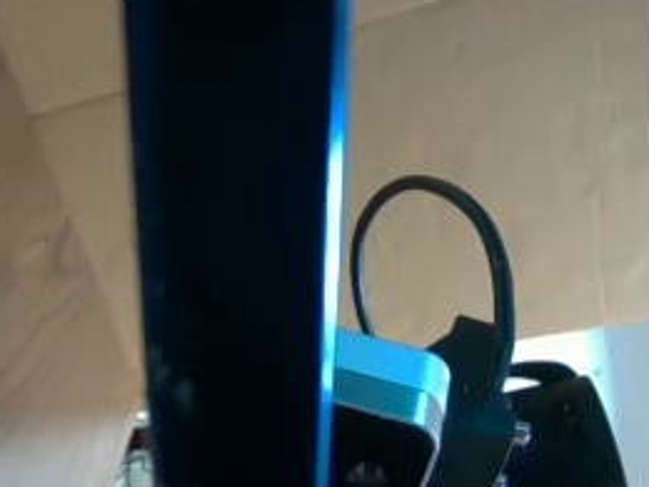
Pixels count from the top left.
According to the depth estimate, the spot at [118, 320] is 1029 mm from the camera.
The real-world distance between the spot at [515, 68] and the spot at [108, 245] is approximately 512 mm.
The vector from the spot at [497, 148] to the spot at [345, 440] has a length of 761 mm.
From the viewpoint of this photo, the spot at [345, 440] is 175 mm away.
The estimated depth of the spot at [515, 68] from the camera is 862 mm.
